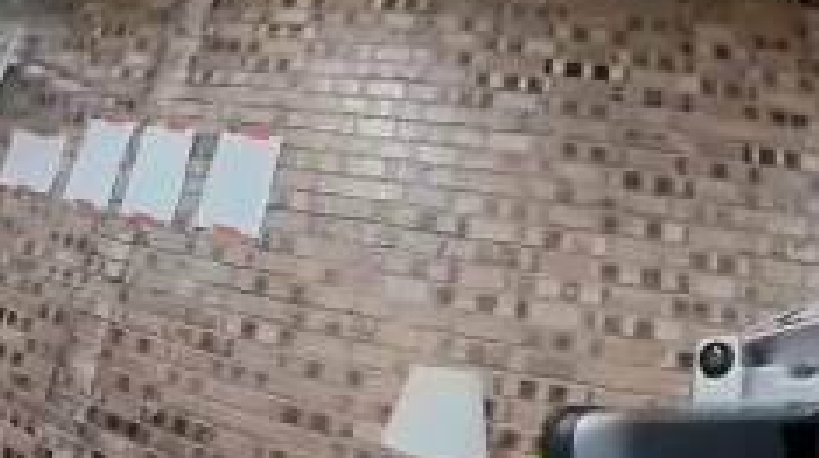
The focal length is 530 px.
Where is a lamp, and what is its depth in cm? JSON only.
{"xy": [432, 417], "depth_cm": 96.7}
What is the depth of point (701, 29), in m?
1.300
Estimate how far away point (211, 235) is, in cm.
147.5
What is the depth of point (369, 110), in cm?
147.0
